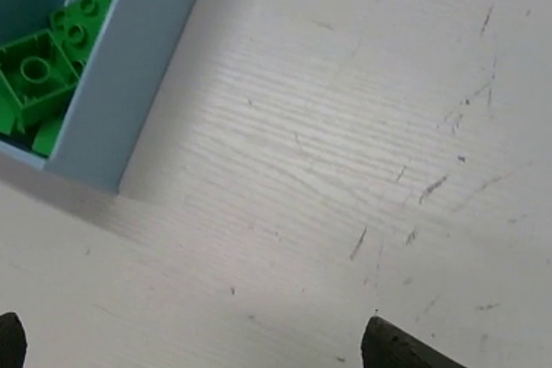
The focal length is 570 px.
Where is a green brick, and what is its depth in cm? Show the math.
Position in the image: (34, 75)
Edge pixels: (17, 40), (53, 115)
Size in the image = sqrt((53 - 17)^2 + (115 - 40)^2) = 83 px
True size ≈ 3.7 cm
Distance = focal length * true size / size in the image = 570 * 3.7 / 83 = 25.4 cm
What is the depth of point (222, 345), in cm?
29.1
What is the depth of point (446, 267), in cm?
26.7
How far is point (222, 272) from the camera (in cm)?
29.2
